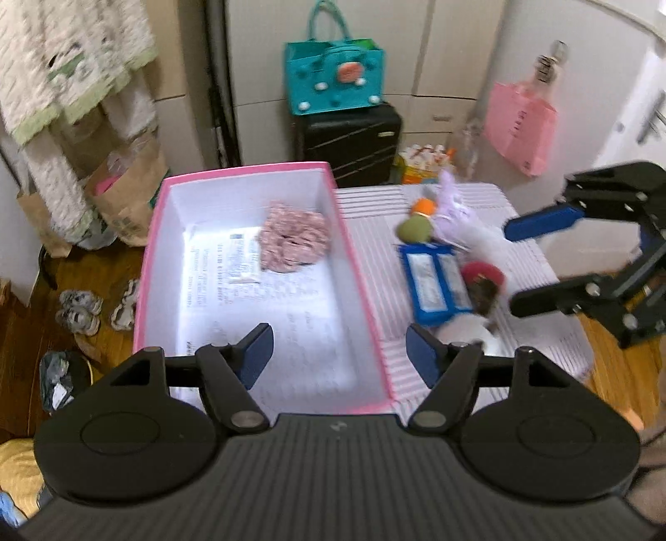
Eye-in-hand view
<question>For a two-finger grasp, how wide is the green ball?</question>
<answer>5.0 cm.</answer>
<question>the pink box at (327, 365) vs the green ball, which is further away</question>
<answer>The green ball.</answer>
